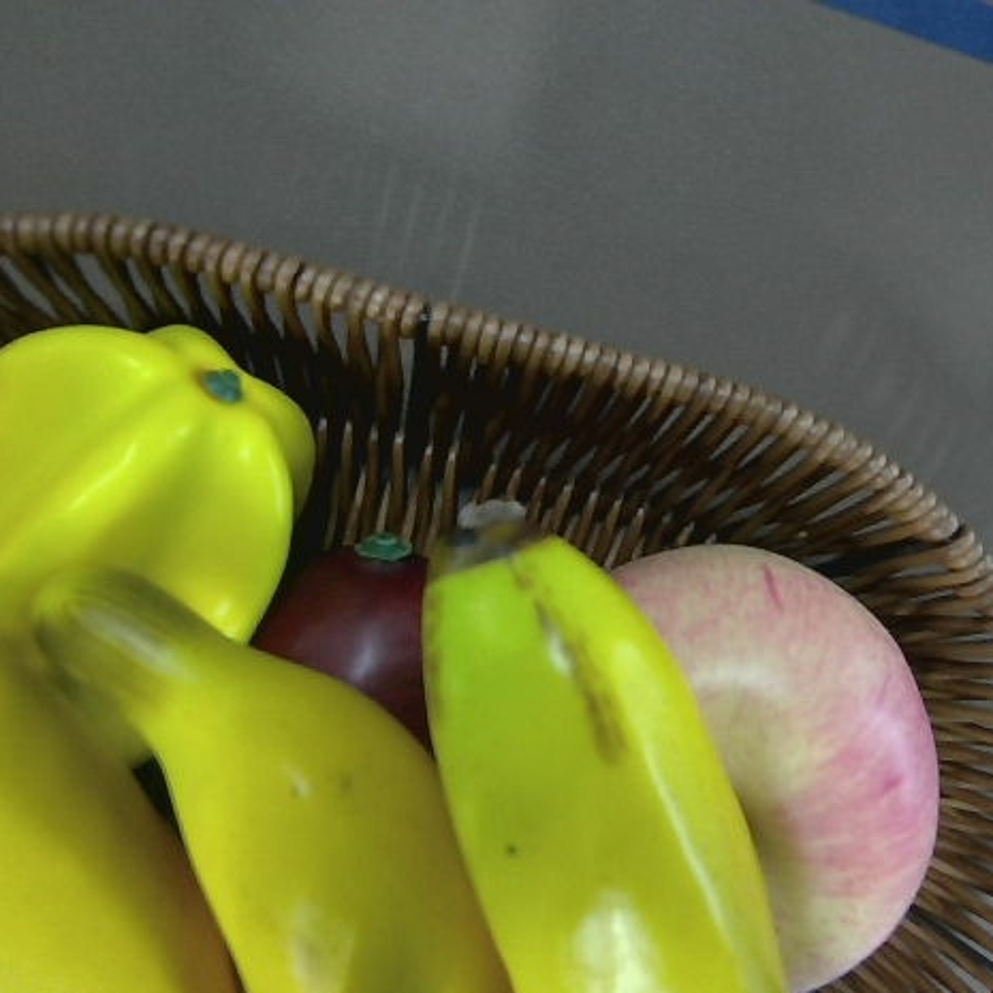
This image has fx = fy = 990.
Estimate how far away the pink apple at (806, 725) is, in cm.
16.9
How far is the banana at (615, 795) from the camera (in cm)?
13.5
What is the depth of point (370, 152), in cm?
20.7
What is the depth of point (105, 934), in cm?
15.5
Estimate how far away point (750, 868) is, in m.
0.137
